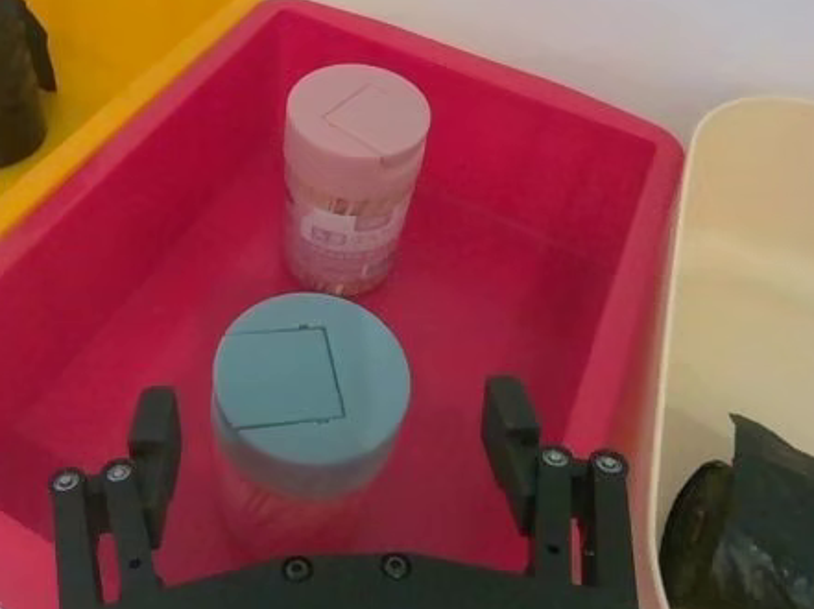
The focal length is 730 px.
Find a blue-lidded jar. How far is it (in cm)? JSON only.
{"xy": [311, 394], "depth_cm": 17.5}
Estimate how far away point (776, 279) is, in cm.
31.6
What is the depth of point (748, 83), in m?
0.328
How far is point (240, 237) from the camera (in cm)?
31.2
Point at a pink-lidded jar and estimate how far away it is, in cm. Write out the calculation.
Position in the image: (351, 181)
Edges: (284, 165), (414, 192)
Apparent size = sqrt((414 - 284)^2 + (192 - 165)^2) = 133 px
Physical size: about 4.7 cm
Distance = focal length * physical size / apparent size = 730 * 4.7 / 133 = 25.8 cm
